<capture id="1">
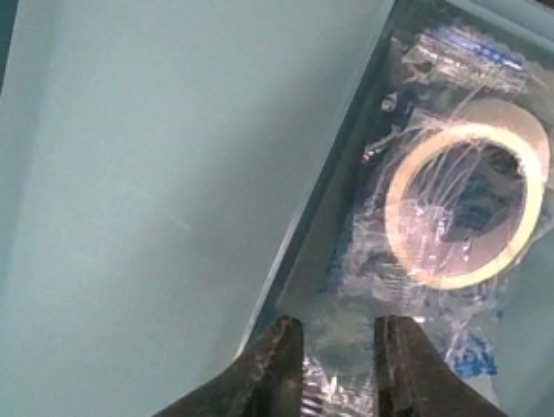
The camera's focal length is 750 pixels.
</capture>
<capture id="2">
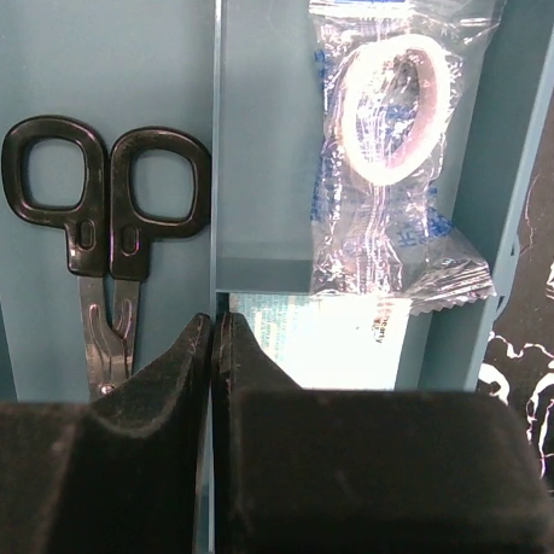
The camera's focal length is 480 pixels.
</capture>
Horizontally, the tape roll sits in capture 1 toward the right.
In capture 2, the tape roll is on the right.
